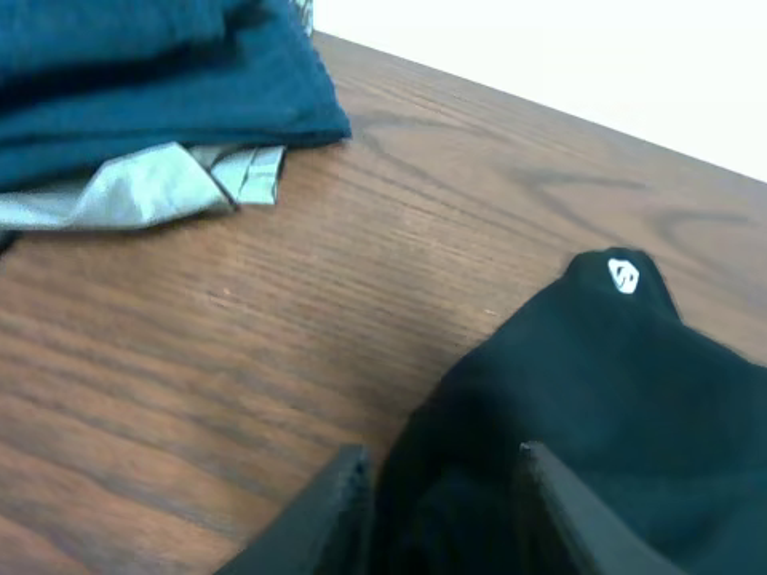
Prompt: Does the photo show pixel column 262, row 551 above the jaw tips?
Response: No

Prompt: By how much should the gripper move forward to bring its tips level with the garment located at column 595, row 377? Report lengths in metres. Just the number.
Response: 0.121

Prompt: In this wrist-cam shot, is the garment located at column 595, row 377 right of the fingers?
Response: Yes

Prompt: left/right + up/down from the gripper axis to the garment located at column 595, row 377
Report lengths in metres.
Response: 0.068 right, then 0.066 down

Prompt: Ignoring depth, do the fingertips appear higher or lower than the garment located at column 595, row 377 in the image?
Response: Lower

